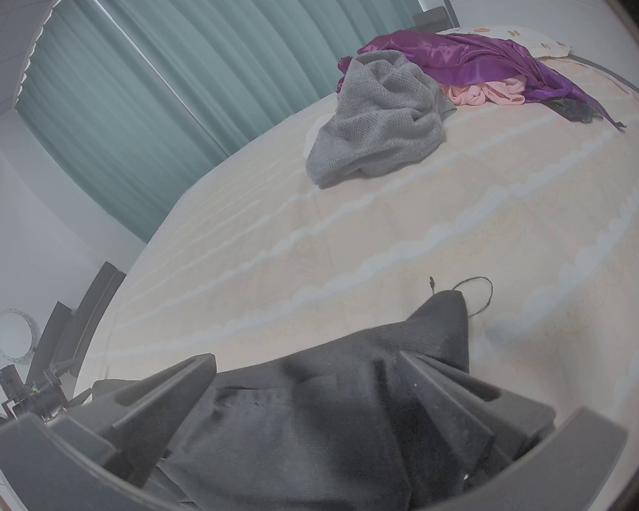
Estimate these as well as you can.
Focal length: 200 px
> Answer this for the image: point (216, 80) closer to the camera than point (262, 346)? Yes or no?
no
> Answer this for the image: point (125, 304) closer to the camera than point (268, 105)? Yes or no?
yes
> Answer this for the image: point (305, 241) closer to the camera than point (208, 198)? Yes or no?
yes
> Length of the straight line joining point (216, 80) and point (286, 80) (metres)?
0.469 metres
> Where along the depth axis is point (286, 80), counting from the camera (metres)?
1.005 metres
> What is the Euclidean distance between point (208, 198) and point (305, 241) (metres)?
0.510 metres
